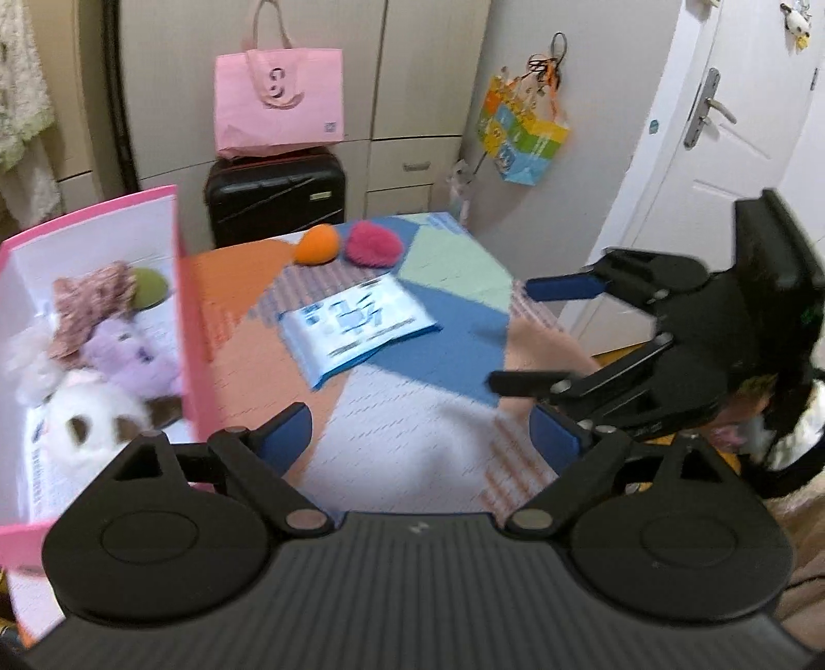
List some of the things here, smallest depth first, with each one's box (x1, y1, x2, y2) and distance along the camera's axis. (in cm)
purple plush toy: [81, 318, 182, 400]; 20.8 cm
white wet wipes pack: [279, 274, 441, 390]; 30.7 cm
green oval object: [131, 267, 169, 311]; 30.9 cm
orange ball: [294, 224, 340, 265]; 38.5 cm
pink fluffy ball: [344, 221, 404, 268]; 38.6 cm
white door: [121, 0, 386, 179]; 60.4 cm
pink tote bag: [214, 0, 344, 158]; 76.0 cm
black suitcase: [204, 147, 346, 247]; 80.5 cm
colorful gift bag: [477, 72, 569, 186]; 82.0 cm
white door: [373, 0, 490, 139]; 93.9 cm

